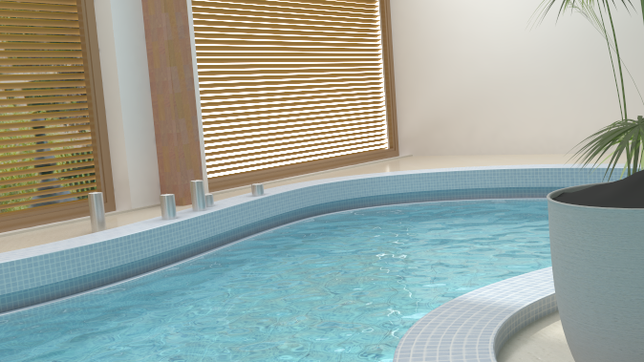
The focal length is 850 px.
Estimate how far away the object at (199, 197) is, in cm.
717.9
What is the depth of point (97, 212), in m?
6.77
